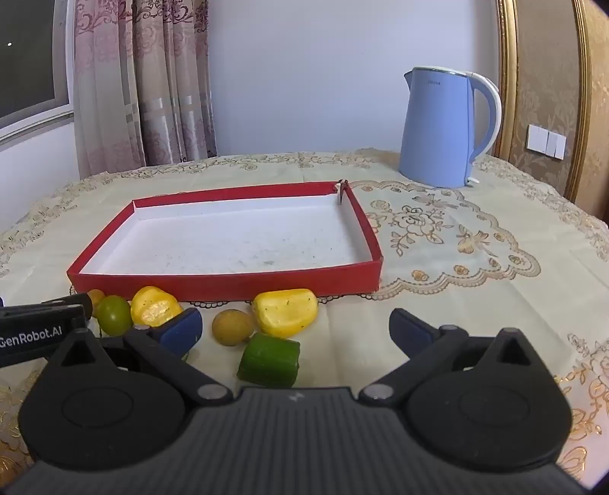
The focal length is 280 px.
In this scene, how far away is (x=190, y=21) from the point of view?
2.811 ft

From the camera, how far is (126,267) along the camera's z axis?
284 millimetres

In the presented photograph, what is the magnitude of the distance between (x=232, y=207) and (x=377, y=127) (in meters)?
0.881

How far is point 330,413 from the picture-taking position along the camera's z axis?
50mm

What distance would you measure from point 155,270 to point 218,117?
1207mm

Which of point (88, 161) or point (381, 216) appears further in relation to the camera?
point (88, 161)

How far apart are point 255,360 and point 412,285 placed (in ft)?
0.557

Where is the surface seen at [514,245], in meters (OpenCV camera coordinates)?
(0.299, 0.006, 0.302)

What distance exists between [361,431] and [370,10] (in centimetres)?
122.6

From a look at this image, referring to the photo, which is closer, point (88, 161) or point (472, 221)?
point (472, 221)

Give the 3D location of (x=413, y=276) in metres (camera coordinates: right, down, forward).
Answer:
(0.119, 0.035, 0.268)

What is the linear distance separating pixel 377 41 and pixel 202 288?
109.5 cm

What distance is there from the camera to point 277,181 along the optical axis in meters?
0.497

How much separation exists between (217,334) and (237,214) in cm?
21.4

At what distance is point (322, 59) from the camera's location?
980 millimetres

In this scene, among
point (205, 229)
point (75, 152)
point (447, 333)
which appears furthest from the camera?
point (75, 152)

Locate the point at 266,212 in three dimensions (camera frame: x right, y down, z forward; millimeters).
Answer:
(-39, -39, 385)

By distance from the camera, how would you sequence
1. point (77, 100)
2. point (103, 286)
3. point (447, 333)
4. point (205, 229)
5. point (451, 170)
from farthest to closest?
point (77, 100) → point (451, 170) → point (205, 229) → point (103, 286) → point (447, 333)

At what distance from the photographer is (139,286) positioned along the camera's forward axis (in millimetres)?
226

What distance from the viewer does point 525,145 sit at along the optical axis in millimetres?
707

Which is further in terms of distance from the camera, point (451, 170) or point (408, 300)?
point (451, 170)

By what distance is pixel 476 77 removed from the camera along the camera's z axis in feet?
1.225

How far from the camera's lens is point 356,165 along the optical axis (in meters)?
0.579
